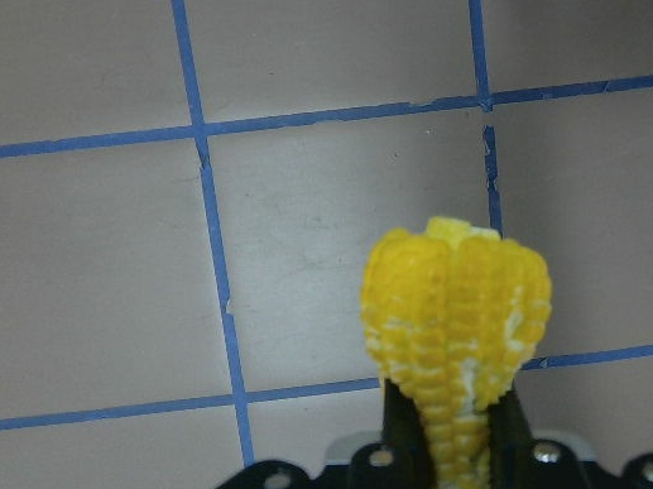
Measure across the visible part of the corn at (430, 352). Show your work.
Physical span ≈ 4.0 cm
Edge pixels: (364, 330), (512, 380)
Span in pixels = √((512 - 364)² + (380 - 330)²) = 156 px
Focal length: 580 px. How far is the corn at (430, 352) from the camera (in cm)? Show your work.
Distance from the camera = focal length · physical span / span in pixels = 580 · 4.0 / 156 = 14.9 cm
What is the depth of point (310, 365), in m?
0.518
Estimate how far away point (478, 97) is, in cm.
49.0
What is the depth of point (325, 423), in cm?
52.6
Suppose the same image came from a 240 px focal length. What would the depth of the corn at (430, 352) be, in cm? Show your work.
Distance from the camera = focal length · physical span / span in pixels = 240 · 4.0 / 156 = 6.2 cm
